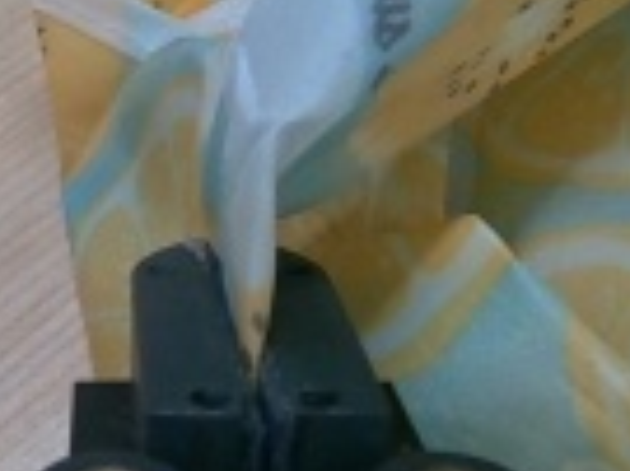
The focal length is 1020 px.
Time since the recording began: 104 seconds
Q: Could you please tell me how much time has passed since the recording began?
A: 104 seconds have passed since the recording began.
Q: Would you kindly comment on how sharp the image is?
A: Blurry and low resolution.
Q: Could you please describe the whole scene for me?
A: Two dark gripper fingers come in from the bottom of the view and hold a pale fold of thin material. Around them lies crumpled material with a rounded pattern in yellow-orange, pale blue and white. A light, faintly striped surface is visible along the left side.
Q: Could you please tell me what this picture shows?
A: A dark two-fingered gripper is pinching a fold of thin, patterned material in yellow-orange, pale blue and white.
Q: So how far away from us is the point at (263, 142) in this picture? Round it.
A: Around 9cm.
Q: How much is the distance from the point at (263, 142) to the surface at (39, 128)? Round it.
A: roughly 6cm
